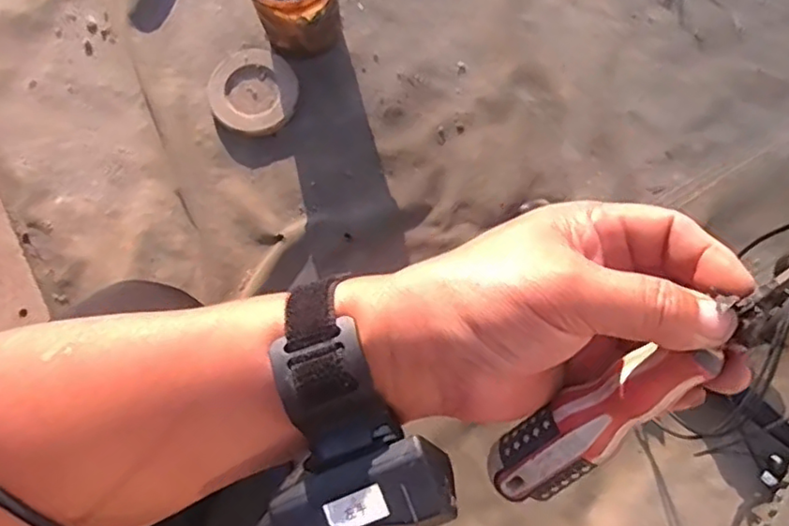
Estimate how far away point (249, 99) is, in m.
0.855
